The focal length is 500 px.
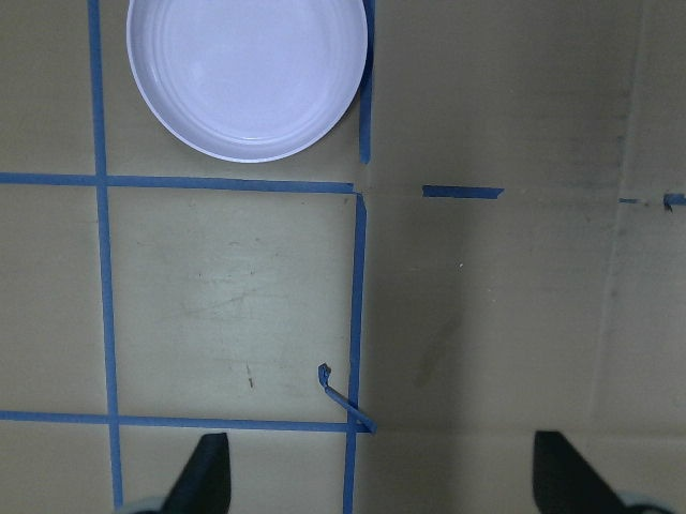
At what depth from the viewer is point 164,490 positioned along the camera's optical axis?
520 mm

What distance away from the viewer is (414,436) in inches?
19.95

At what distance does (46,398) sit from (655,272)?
612 millimetres

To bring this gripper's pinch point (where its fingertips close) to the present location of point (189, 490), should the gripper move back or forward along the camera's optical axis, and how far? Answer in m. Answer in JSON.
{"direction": "back", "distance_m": 0.047}

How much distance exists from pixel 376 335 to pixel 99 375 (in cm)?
28.0

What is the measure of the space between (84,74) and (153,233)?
0.15 metres

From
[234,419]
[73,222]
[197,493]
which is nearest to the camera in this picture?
[197,493]

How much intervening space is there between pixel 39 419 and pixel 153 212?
25.0cm

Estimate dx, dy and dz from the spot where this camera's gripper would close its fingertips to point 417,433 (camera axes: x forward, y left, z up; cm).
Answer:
(34.6, -6.0, -12.0)

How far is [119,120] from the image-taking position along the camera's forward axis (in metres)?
0.45

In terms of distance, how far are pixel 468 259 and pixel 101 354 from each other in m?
0.37

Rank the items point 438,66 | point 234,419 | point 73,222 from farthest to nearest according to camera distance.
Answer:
1. point 234,419
2. point 73,222
3. point 438,66

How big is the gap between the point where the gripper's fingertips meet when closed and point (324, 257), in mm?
320

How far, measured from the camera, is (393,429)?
1.659 feet

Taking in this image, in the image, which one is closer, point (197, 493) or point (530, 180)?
point (197, 493)

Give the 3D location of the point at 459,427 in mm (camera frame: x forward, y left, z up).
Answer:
(504, -115, -171)

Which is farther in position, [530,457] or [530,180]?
[530,457]

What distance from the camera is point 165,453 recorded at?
512 millimetres

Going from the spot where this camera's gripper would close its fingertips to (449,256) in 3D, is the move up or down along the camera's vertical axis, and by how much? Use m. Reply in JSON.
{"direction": "up", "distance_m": 0.060}

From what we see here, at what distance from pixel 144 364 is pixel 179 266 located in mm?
108

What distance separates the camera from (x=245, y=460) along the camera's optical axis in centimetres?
51.3

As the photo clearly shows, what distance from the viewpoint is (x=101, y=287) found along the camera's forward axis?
1.573ft

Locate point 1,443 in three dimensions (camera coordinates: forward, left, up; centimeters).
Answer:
(51.2, 35.7, -19.2)

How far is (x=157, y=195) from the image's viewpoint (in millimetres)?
463

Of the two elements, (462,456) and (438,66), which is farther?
(462,456)

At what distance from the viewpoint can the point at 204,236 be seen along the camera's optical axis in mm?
470

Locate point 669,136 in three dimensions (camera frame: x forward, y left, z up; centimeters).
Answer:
(44.9, -29.3, 11.1)
